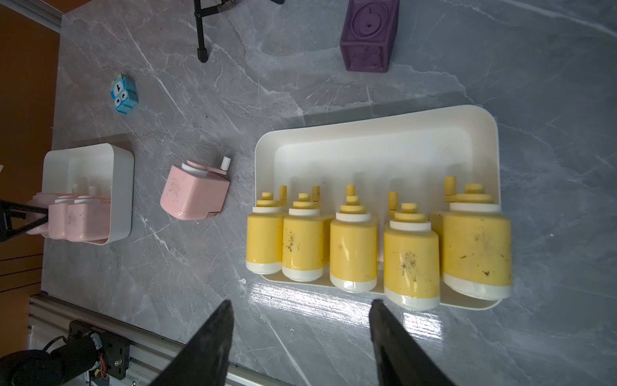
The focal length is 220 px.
Teleop check: in the wrist view, should I jog up or down to line up with the purple cube, and how far? Use a full sentence. The up/down offset of the purple cube from the tool axis, in the gripper frame, is 13.6 cm up.
Should you shift left or right to be lined up with the purple cube? Use a full sentence. To bring the tool in line with the purple cube, nudge it right.
How far in front of the tool tip does the purple cube sit along the tool axis, ignoring sideways offset? Use a full sentence. Projected onto the approach axis, the distance from the fingertips to the purple cube comes to 23.2 cm.
